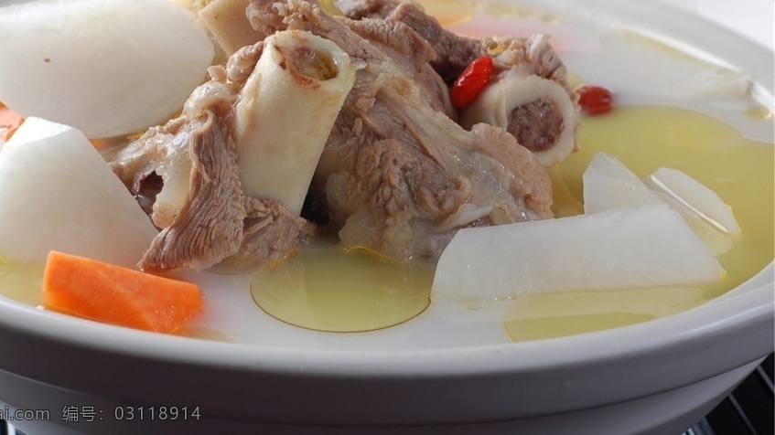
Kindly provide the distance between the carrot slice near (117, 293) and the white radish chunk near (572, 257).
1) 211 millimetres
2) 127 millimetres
2
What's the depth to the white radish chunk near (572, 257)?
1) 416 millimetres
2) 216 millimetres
1
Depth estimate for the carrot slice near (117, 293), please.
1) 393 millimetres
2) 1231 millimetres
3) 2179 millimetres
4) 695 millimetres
1
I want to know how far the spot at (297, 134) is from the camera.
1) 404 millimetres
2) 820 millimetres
1
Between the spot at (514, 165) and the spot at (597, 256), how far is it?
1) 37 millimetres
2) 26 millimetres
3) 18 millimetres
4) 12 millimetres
1
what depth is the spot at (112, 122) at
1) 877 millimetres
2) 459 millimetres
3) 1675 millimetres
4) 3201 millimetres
2
